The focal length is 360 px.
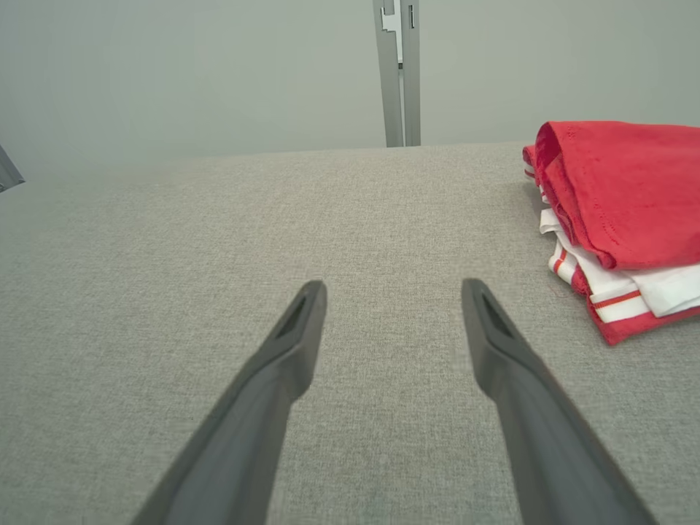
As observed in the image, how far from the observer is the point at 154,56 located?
0.732 m

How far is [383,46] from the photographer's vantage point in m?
0.653

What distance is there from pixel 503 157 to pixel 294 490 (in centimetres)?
37.0

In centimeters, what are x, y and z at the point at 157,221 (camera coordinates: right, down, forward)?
(-18.7, -4.0, 36.4)

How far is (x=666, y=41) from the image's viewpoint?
55.7 centimetres

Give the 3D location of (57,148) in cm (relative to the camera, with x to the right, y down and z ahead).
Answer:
(-70.8, -27.8, 90.3)

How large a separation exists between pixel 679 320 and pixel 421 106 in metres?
0.621

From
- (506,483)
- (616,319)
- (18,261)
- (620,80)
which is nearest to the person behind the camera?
(506,483)

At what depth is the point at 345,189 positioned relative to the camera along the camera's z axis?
361 millimetres

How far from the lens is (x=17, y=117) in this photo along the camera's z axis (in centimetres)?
86.6

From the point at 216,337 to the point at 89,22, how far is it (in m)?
0.814

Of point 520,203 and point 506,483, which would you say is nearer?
point 506,483

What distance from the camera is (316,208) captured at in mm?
338

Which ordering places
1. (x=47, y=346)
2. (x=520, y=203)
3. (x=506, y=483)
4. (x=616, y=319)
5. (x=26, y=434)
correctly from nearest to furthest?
(x=506, y=483), (x=616, y=319), (x=26, y=434), (x=47, y=346), (x=520, y=203)

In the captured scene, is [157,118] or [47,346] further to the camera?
[157,118]

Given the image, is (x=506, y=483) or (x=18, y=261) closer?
(x=506, y=483)

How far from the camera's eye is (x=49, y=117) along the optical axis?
0.854 meters

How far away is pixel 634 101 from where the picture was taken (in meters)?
0.622

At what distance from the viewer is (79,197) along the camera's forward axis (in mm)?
451

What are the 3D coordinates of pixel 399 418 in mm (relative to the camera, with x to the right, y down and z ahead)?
(26, 81, 184)

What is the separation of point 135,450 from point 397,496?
141 mm

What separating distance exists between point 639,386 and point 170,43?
883 millimetres

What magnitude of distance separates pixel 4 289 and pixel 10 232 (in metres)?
0.124
